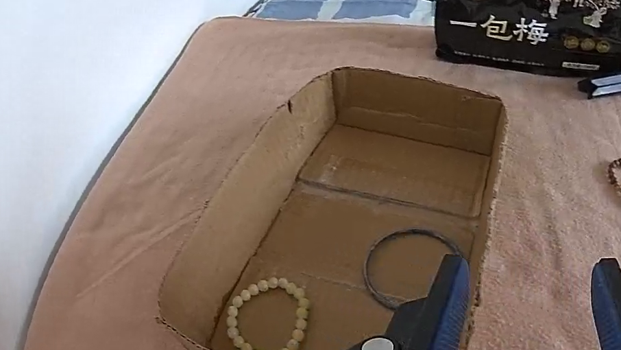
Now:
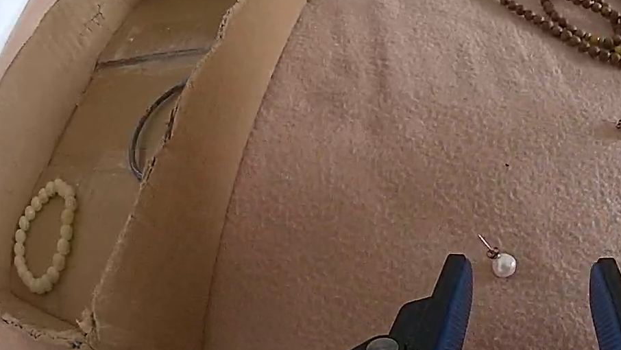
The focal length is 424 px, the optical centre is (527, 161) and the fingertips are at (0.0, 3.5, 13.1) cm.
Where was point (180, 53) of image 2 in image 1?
[394, 200]
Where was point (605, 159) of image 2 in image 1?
out of view
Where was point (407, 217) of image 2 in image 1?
out of view
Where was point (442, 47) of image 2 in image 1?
[594, 239]
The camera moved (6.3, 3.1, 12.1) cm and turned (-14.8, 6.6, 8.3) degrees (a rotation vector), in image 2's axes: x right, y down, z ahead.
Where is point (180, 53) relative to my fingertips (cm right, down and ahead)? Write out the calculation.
In image 1: (394, 200)
Lens distortion: too large to triangulate
Depth ≈ 18.1 cm
Right of the camera ≈ -20.5 cm
Down from the camera ≈ -6.4 cm
From the fingertips = (right, down, depth) - fingertips = (-20.5, -6.4, 18.1) - (0.0, 3.5, 13.1) = (-20.5, -9.9, 5.0) cm
Between the fingers? no
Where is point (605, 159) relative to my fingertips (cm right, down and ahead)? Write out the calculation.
In image 1: out of view, so can't triangulate
Depth ≈ 19.4 cm
Right of the camera = (x - centre x) × depth / focal length = (605 - 527) × 19.4 / 424 = 3.6 cm
Down from the camera = (y - centre y) × depth / focal length = (159 - 161) × 19.4 / 424 = -0.1 cm
From the fingertips = (right, down, depth) - fingertips = (3.6, -0.1, 19.4) - (0.0, 3.5, 13.1) = (3.6, -3.6, 6.3) cm
Between the fingers? no
